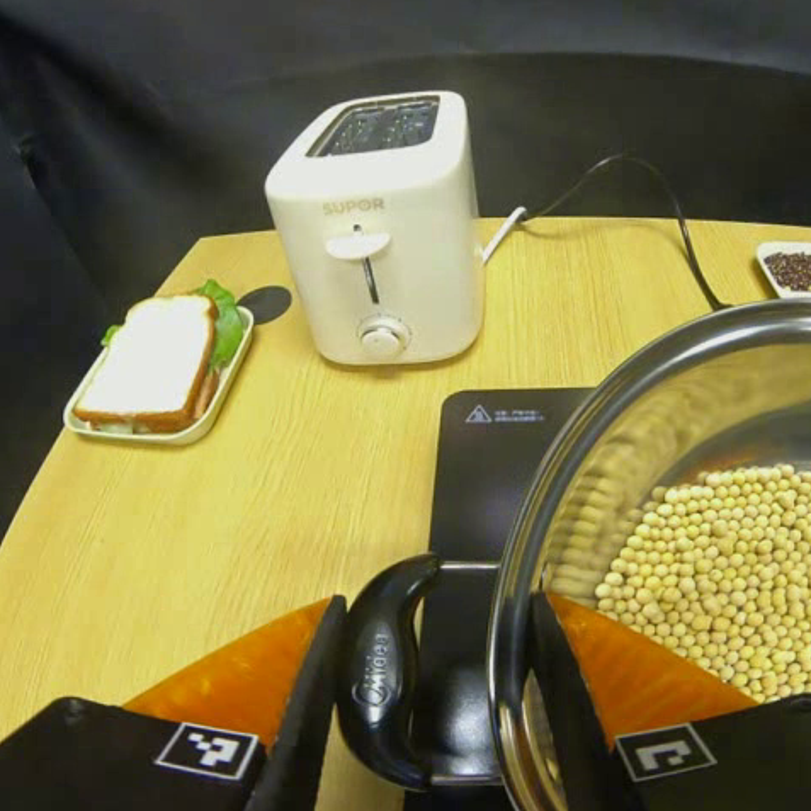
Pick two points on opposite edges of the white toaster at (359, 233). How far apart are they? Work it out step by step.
True size ≈ 11.1 cm
Opposite edges: (283, 243), (474, 220)
Size in the image = sqrt((474 - 283)^2 + (243 - 220)^2) = 192 px
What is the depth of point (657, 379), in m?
0.17
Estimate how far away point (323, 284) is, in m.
0.32
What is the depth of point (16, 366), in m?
0.51
